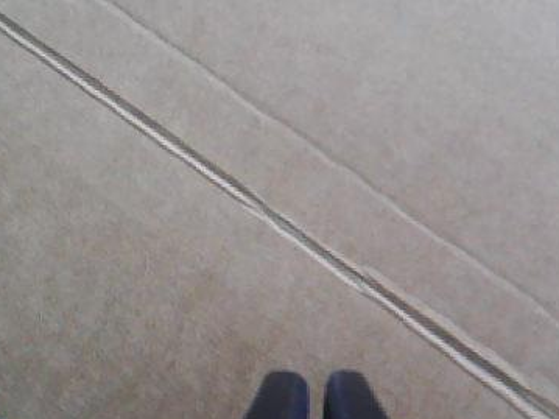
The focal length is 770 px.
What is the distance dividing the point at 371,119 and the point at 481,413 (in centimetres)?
9.0

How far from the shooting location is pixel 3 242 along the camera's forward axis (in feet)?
0.765

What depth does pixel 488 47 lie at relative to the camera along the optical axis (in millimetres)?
228

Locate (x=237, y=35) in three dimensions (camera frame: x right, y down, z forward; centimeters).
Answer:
(-1.3, -5.3, 23.6)

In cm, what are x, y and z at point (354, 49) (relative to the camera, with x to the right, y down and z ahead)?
(2.2, -4.8, 23.2)

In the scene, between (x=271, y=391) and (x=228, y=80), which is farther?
(x=228, y=80)

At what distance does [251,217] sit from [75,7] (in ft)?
0.282

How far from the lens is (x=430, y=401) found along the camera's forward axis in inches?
8.36

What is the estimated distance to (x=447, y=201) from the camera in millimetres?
221

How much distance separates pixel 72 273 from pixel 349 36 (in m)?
0.109

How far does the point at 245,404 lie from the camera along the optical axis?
22.0 cm

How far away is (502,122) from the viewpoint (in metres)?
0.223

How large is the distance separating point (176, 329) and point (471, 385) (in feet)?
0.279

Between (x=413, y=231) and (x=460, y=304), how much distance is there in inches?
0.97

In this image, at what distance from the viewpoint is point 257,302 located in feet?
0.730

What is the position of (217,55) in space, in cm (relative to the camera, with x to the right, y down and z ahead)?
(-1.9, -4.7, 23.5)

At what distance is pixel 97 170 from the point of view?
23.4cm

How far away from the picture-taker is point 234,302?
0.223 meters

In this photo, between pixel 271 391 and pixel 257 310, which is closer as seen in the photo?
pixel 271 391

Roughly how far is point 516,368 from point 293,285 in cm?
6.6
